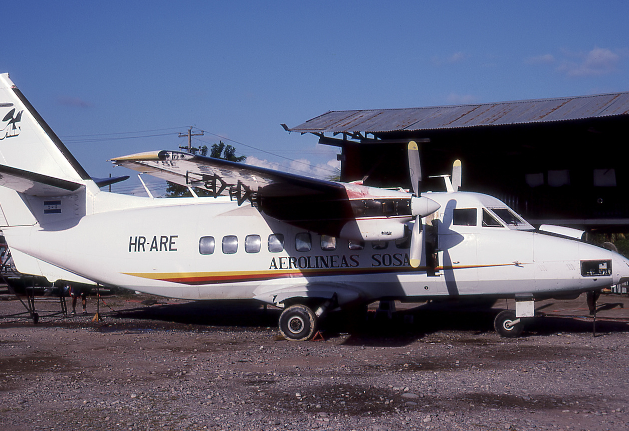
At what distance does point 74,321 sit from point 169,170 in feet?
24.7

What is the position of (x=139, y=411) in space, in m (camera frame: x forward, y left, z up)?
(7.34, 2.13, -2.38)

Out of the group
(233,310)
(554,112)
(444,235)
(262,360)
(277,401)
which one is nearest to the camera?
(277,401)

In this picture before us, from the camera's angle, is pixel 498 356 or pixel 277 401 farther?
pixel 498 356

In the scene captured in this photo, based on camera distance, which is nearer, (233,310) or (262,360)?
(262,360)

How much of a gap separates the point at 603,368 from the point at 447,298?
4266mm

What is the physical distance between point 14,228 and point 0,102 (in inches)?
126

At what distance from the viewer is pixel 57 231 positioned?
49.6 ft

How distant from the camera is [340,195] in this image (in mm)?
12469

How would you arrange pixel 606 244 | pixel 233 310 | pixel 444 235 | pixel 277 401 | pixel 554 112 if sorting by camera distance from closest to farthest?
1. pixel 277 401
2. pixel 444 235
3. pixel 606 244
4. pixel 233 310
5. pixel 554 112

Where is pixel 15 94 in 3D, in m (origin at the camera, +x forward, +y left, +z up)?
(15.33, 7.58, 3.07)

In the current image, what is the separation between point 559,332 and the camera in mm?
13724

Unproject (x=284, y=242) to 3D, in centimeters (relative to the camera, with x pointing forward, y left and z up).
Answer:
(1388, 69, -61)

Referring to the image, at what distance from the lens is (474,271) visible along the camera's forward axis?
42.4 feet

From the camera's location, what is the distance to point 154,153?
393 inches

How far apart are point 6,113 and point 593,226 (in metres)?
22.8

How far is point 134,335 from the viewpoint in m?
13.8

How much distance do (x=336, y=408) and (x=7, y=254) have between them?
20305 mm

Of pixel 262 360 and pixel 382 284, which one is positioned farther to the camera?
pixel 382 284

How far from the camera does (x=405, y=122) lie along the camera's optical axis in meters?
28.0

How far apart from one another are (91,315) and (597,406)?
14.5m

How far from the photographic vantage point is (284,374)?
9.62 meters

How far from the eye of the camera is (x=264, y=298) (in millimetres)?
14037
